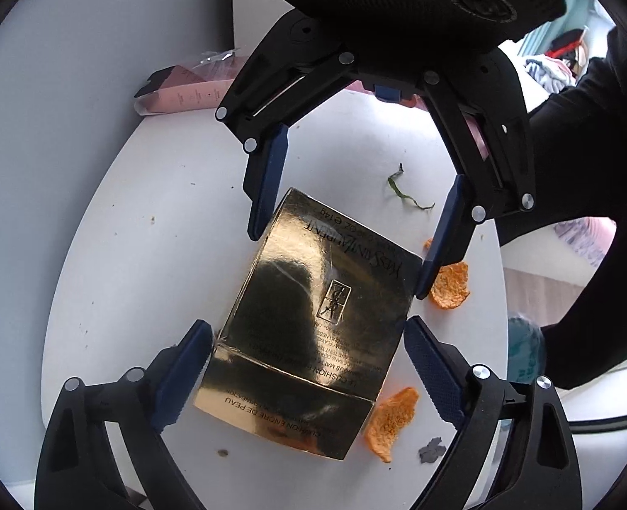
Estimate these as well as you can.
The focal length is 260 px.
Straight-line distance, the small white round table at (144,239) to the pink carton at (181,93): 143 mm.
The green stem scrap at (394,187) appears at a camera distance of 194 mm.
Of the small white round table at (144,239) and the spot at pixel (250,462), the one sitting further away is the small white round table at (144,239).
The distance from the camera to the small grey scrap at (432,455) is 112 mm.
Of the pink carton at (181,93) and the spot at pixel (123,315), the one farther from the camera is the pink carton at (181,93).
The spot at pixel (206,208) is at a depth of 165 mm.
